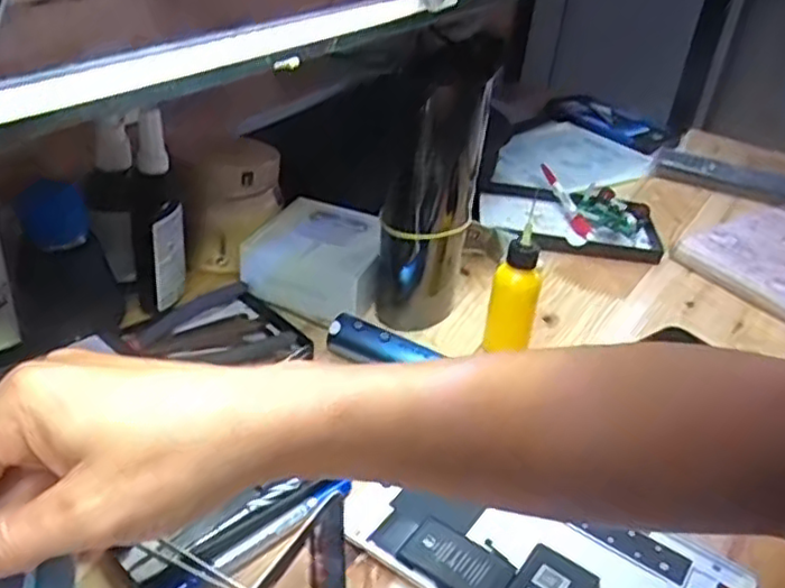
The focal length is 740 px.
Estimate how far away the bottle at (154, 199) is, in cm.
54.5
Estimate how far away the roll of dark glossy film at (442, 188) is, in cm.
55.4
